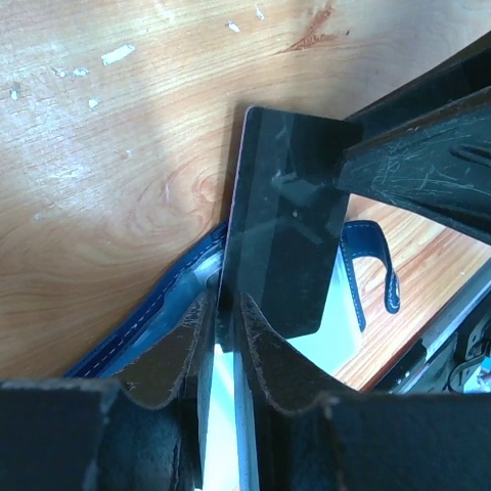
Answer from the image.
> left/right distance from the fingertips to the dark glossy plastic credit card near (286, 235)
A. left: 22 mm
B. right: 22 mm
B
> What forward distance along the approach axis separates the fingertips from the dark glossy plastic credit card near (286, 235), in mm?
20 mm
